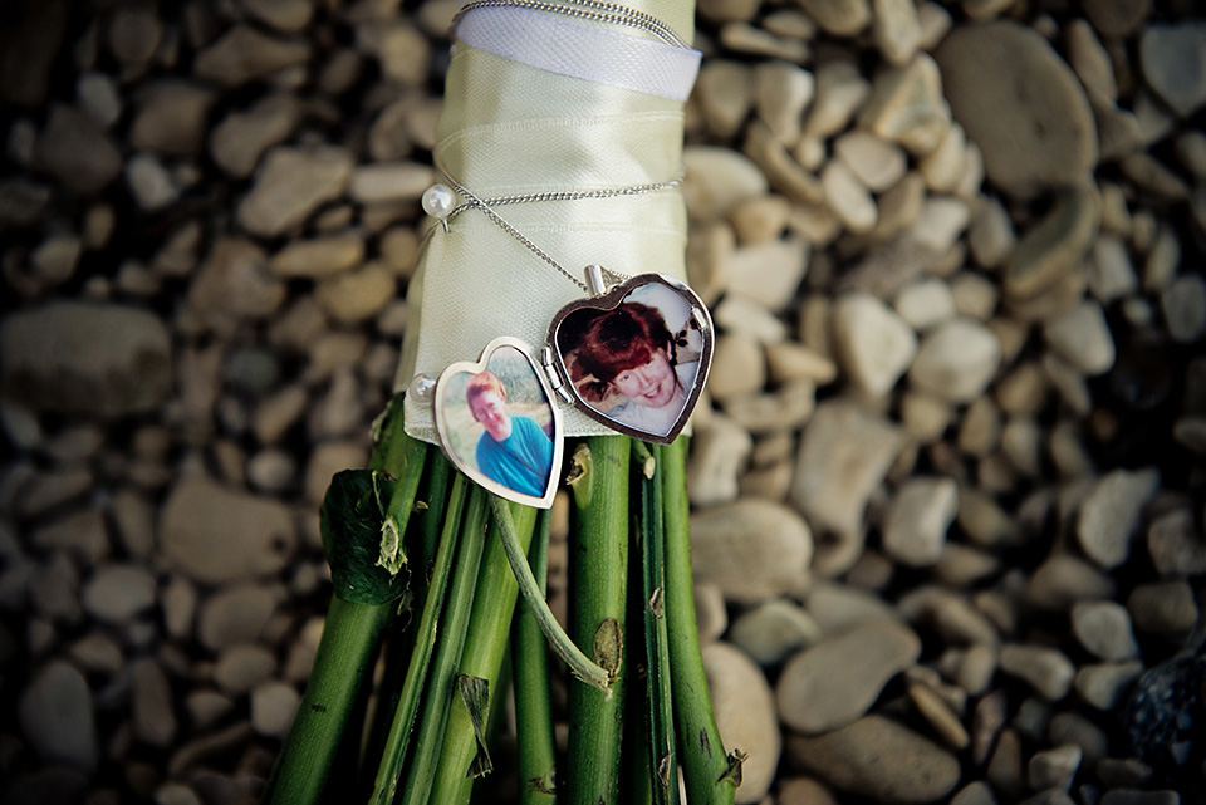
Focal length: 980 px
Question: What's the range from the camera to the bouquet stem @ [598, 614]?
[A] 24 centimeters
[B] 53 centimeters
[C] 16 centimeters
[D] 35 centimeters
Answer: C

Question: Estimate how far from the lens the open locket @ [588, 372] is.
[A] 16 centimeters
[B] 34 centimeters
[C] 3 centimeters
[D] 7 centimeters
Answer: A

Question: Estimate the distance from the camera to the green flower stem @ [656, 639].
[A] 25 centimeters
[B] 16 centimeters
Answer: B

